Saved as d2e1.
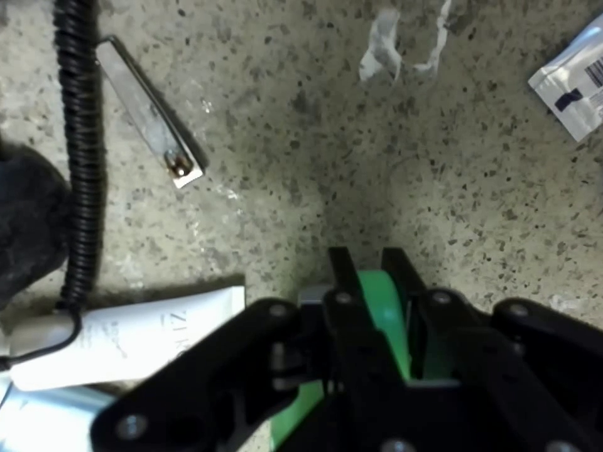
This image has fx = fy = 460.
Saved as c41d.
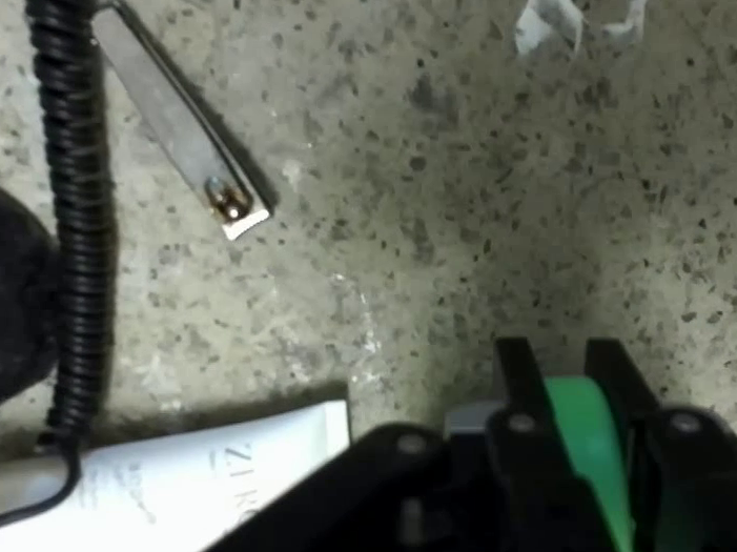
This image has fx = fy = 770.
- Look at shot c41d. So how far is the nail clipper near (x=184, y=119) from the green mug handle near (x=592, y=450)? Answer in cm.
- 11.6 cm.
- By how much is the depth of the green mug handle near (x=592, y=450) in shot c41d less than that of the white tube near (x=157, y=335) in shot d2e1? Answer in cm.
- 5.1 cm.
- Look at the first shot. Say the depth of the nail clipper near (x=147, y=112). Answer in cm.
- 16.7 cm.
